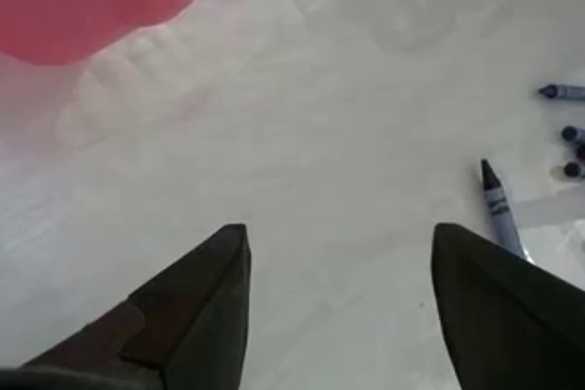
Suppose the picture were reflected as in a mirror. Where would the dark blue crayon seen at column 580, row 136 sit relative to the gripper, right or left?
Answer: Left
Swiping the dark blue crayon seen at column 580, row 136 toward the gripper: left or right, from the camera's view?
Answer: Left
